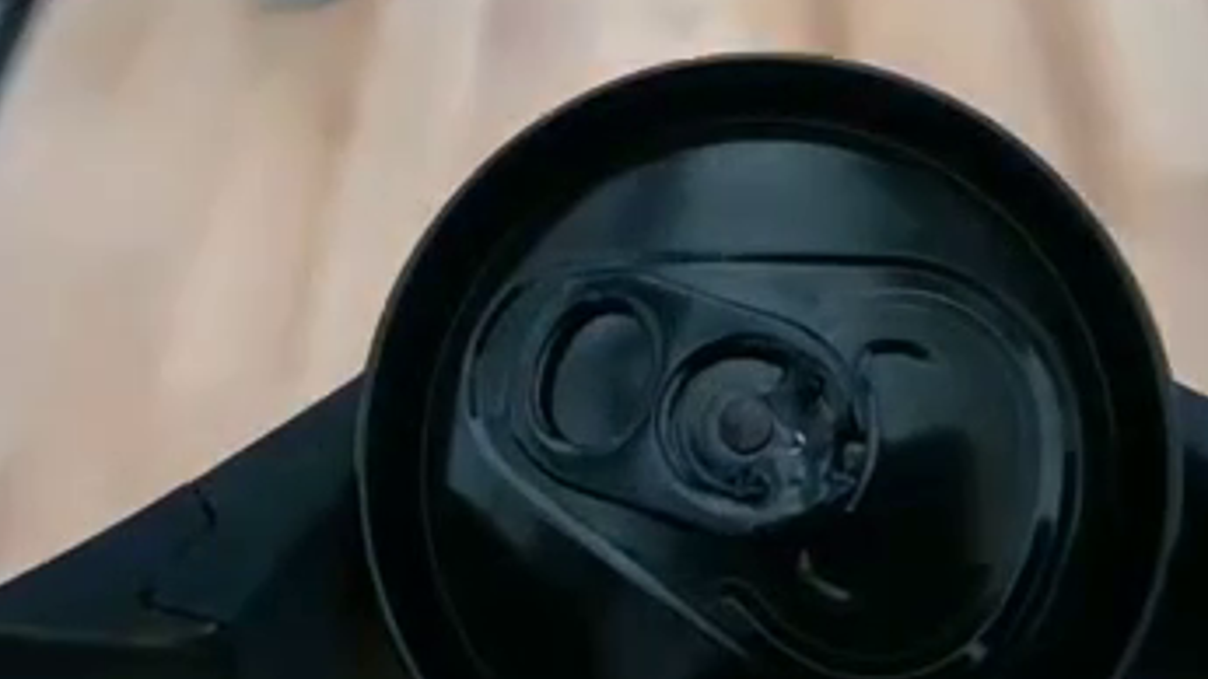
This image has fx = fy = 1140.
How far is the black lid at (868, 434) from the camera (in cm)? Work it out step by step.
True span ≈ 5.5 cm
Edge pixels: (365, 434), (1167, 434)
Span in pixels = 1167 - 365 = 802 px
Distance = focal length · true span / span in pixels = 1140 · 5.5 / 802 = 7.8 cm
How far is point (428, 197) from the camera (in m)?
0.401
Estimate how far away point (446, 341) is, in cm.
8.3
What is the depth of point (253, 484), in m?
0.075
